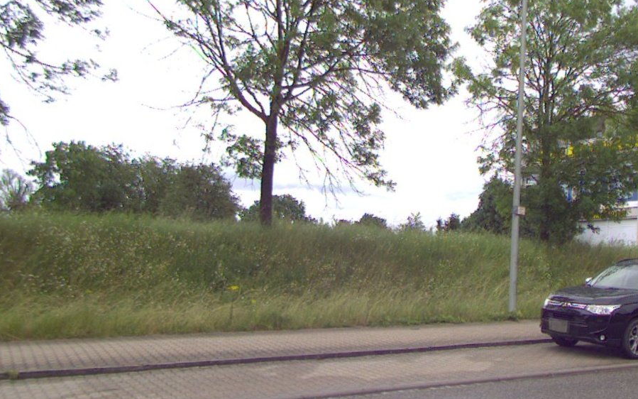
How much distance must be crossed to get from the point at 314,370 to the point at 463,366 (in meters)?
2.23

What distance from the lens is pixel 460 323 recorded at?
14680 millimetres

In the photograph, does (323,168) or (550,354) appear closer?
(550,354)

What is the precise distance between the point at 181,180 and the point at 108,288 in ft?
175

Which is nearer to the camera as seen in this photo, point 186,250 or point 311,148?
point 186,250

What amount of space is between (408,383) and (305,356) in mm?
2377

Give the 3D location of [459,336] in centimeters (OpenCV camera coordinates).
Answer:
(262, 244, 1274)

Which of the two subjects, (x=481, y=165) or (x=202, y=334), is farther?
(x=481, y=165)

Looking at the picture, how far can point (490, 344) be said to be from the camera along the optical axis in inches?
489

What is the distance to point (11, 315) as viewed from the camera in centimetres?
1217

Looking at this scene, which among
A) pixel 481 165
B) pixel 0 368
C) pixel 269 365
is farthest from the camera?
pixel 481 165

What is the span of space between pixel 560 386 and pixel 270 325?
6705mm

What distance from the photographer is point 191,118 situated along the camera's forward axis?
2285 centimetres

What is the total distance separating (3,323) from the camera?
11998 millimetres

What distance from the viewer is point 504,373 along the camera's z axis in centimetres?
963

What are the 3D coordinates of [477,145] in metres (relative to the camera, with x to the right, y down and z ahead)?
(6.03, -1.97, 26.29)

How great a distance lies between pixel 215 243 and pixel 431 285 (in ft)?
19.1

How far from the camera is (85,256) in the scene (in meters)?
16.1

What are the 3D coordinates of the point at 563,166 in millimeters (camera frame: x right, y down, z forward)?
(8753, -1149, 24463)

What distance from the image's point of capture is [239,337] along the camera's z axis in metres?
12.0

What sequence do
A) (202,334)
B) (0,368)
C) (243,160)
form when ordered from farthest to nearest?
(243,160), (202,334), (0,368)

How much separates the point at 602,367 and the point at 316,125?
9.24 m

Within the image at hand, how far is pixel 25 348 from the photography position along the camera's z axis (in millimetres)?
10634
